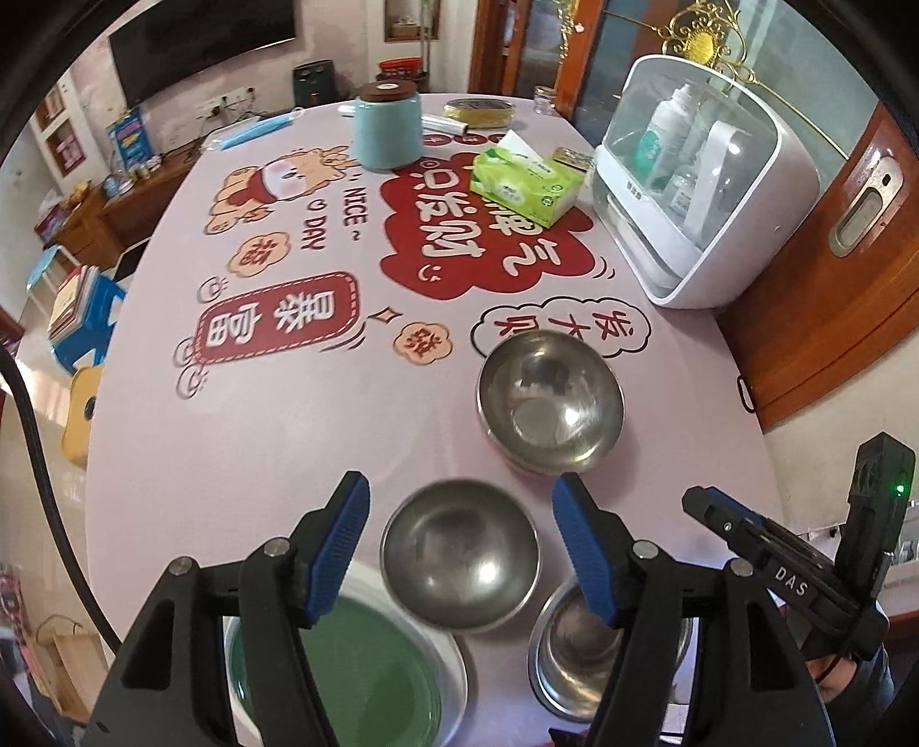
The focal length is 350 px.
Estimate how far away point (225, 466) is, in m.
0.279
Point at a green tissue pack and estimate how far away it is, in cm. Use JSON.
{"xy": [537, 188], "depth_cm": 39.4}
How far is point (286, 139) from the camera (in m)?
0.527
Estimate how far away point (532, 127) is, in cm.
59.0
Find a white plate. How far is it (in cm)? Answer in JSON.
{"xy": [362, 584], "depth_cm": 23.5}
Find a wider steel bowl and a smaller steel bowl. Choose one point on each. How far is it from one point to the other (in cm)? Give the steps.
Wider steel bowl: pixel (550, 400), depth ≈ 28.1 cm
Smaller steel bowl: pixel (572, 652), depth ≈ 23.2 cm
Difference in the image plane ≈ 21.9 cm
Depth difference = 28.1 − 23.2 = 4.9 cm
Distance = √(difference in the image plane² + depth difference²) = √(21.9² + 4.9²) = 22.4 cm
